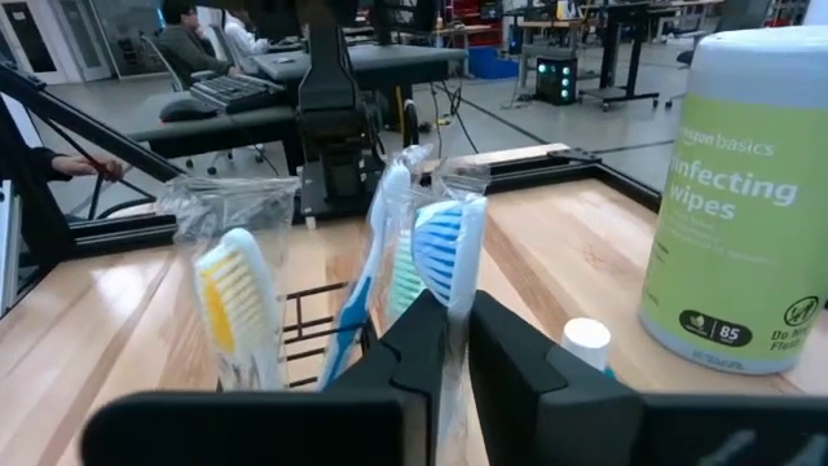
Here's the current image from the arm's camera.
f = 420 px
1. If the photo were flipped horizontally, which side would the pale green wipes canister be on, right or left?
left
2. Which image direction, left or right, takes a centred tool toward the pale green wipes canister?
right
